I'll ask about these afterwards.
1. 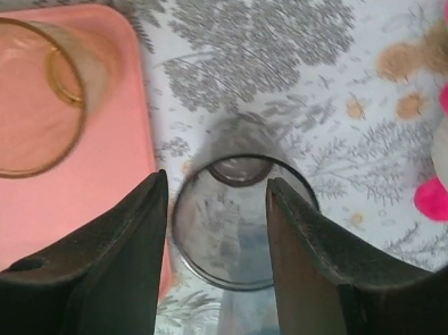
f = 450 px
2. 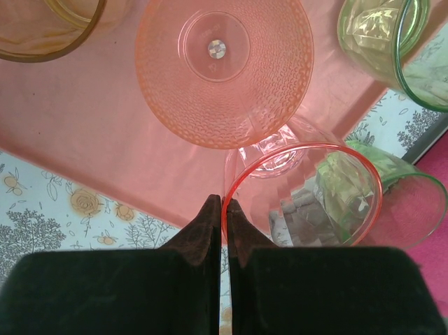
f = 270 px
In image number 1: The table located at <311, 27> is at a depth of 35 centimeters.
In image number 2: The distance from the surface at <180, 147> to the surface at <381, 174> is 16 centimeters.
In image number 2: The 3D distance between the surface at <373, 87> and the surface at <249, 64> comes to 10 centimeters.
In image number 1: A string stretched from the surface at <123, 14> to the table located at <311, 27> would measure 15 centimeters.
